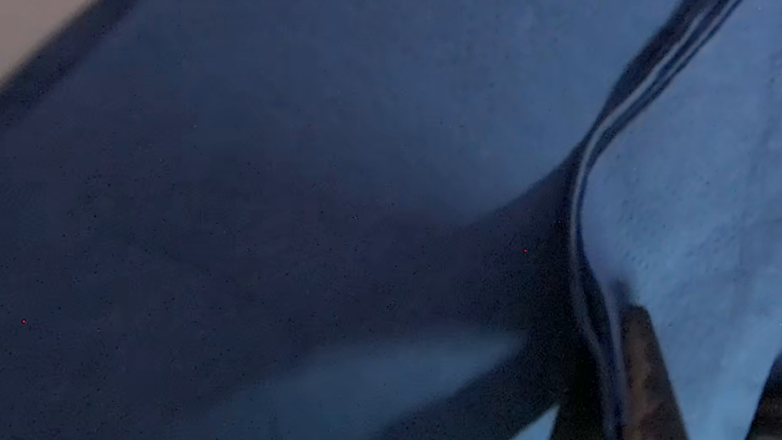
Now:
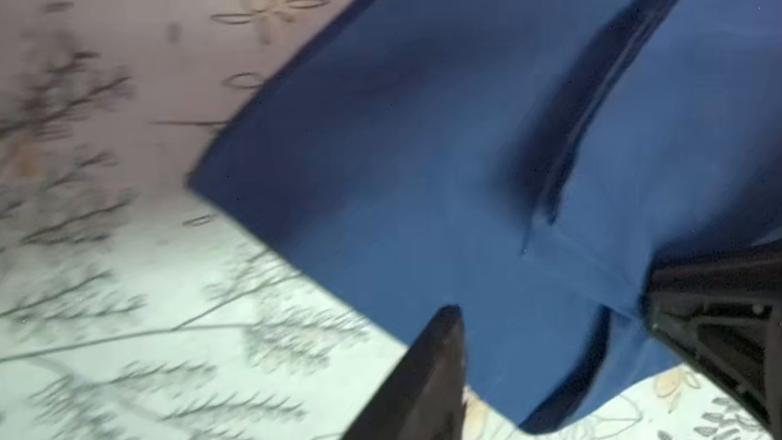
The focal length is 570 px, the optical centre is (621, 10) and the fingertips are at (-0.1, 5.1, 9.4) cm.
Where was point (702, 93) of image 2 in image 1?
out of view
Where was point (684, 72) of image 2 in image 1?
[756, 117]
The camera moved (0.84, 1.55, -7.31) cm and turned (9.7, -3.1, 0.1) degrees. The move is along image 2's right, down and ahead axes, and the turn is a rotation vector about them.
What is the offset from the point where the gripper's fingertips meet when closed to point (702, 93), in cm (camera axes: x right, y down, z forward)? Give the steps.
Same point in image 1: out of view, so can't triangulate
Depth by eye ≈ 16.4 cm
Right of the camera ≈ 2.4 cm
Down from the camera ≈ 2.2 cm
From the fingertips = (right, down, depth) − fingertips = (2.4, 2.2, 16.4) − (-0.1, 5.1, 9.4) = (2.5, -2.9, 7.0) cm
Would the fingertips close on that exact spot? no
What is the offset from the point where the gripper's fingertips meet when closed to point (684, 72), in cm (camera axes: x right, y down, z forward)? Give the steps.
Same point in image 1: (756, 117)
Lens distortion: small
With the camera's turn undone = (756, 117) rotated by (-9.7, 3.1, -0.1) degrees = (797, 223)
Parallax in y = 223 − 72 = 151 px
Pixels from centre = 223 − 10 = 213 px
Depth = (focal length × move down − pixels from centre × move ahead) ÷ parallax = (570 × 1.55 − 213 × (-7.31)) ÷ 151 = (883.5 − (-1557.03)) ÷ 151 = 2440.53 ÷ 151 = 16.2 cm
Right of the camera ≈ 1.8 cm
Down from the camera ≈ 1.6 cm
From the fingertips = (right, down, depth) − fingertips = (1.8, 1.6, 16.2) − (-0.1, 5.1, 9.4) = (1.9, -3.5, 6.8) cm
Would the fingertips close on that exact spot? no
